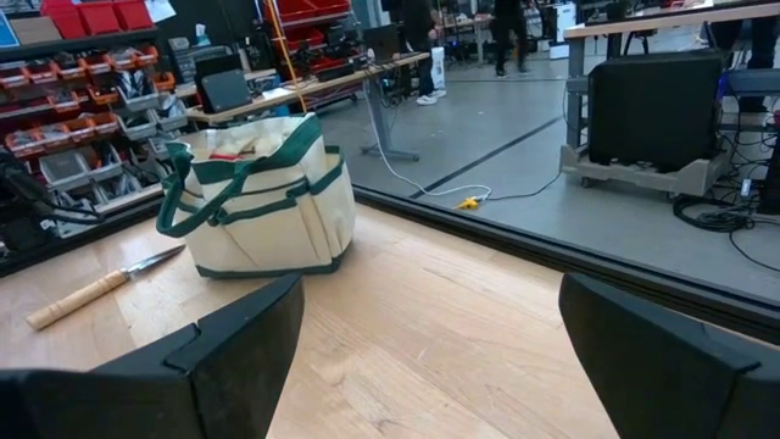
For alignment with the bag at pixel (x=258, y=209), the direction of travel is left.
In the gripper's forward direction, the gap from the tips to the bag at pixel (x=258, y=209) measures 24.0cm.
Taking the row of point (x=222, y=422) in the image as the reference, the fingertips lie above it.
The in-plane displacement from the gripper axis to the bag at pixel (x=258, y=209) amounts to 13.0cm to the left and 5.8cm down.
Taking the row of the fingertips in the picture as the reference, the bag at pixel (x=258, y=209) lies above it.
